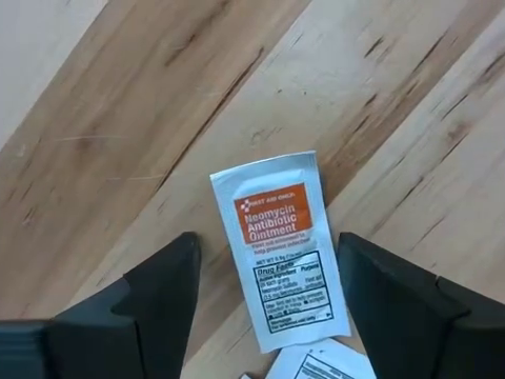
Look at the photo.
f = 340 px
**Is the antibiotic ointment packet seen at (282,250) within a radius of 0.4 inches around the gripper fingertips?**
no

